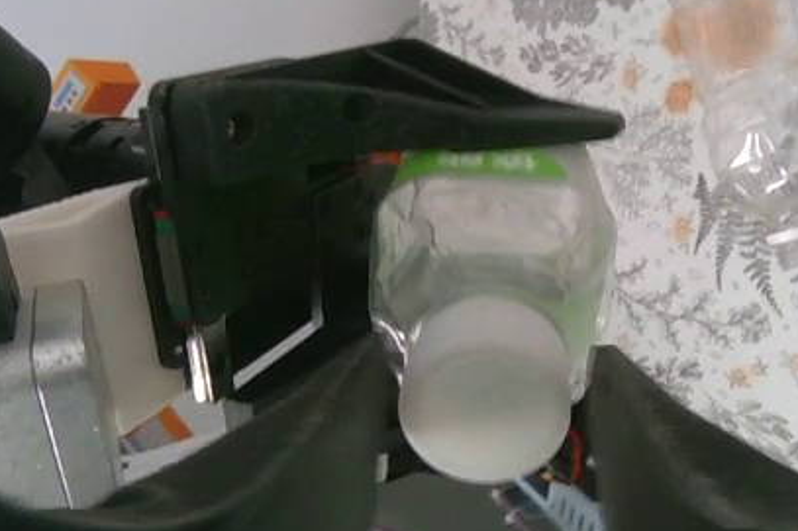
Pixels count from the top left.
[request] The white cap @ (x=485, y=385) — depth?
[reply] 137 mm
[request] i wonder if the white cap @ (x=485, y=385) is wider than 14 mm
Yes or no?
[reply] Yes
